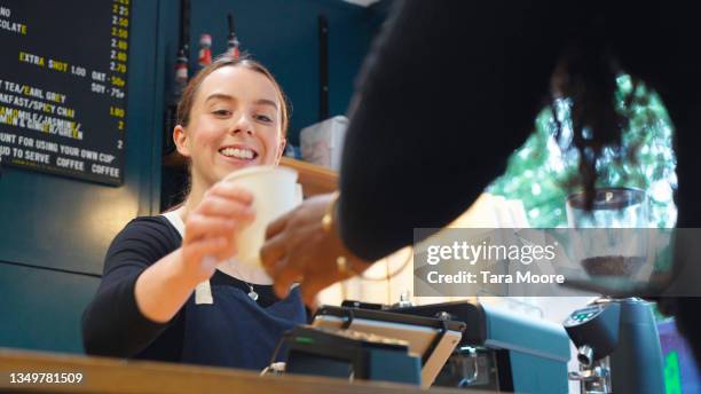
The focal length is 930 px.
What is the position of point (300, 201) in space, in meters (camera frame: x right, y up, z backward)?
(-0.06, 0.00, -1.06)

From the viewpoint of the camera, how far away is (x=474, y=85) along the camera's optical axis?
2.68 ft

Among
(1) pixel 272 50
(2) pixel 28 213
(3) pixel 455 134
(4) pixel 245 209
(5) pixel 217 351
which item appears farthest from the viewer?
(1) pixel 272 50

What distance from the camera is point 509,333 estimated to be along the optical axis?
207 centimetres

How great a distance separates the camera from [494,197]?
11.8 ft

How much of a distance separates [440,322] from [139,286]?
53cm

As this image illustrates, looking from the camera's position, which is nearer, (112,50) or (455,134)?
(455,134)

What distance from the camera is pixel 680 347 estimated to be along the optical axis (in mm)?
3037

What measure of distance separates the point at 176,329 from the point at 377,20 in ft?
9.64

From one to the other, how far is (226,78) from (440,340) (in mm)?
779

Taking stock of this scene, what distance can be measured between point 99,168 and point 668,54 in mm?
2688

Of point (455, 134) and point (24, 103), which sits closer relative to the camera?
point (455, 134)

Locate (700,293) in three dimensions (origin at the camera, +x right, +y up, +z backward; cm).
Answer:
(33, -9, -89)

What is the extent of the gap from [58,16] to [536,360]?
2.13 meters

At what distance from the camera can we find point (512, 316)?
82.9 inches

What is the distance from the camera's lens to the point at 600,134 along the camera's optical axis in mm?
898

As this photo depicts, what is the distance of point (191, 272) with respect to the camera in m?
1.29

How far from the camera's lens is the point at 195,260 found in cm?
122

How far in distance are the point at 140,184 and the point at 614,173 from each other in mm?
2627

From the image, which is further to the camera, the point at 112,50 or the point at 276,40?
the point at 276,40

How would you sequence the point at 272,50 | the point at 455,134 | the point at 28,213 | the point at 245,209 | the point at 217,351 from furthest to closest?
the point at 272,50
the point at 28,213
the point at 217,351
the point at 245,209
the point at 455,134

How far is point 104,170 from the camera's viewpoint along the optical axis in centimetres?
328

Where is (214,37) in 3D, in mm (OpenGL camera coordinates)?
(-562, 661, -3840)
